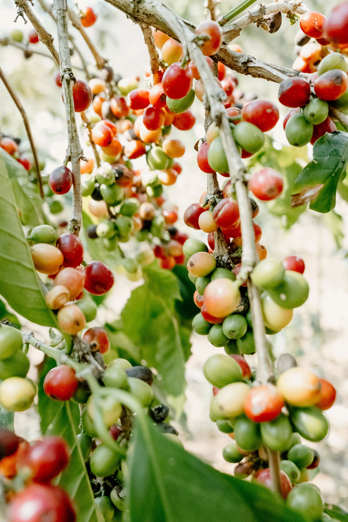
1. what depth is the green coffee cherry at pixel x=222, y=370 at
A) 191mm B) 93mm C) 45mm
A) 191mm
2. Measure the green coffee cherry at pixel x=222, y=370 to the spot at pixel x=231, y=208, straight line.
A) 144mm B) 67mm C) 310mm
B) 67mm
3. Guess how far the spot at pixel x=42, y=304 is from the lens.
A) 310mm B) 214mm C) 102mm D) 148mm
B) 214mm
4. Determine whether the spot at pixel x=8, y=285 is positioned at a distance of less than 510mm from the camera.
A) Yes B) No
A) Yes
5. distance camera the spot at pixel x=183, y=76
A) 225mm B) 353mm
A) 225mm
